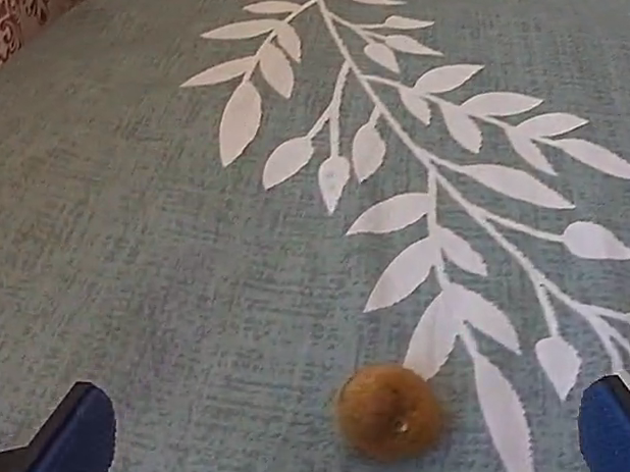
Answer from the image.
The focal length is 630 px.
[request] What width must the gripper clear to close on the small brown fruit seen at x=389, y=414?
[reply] It's about 2.8 cm across.
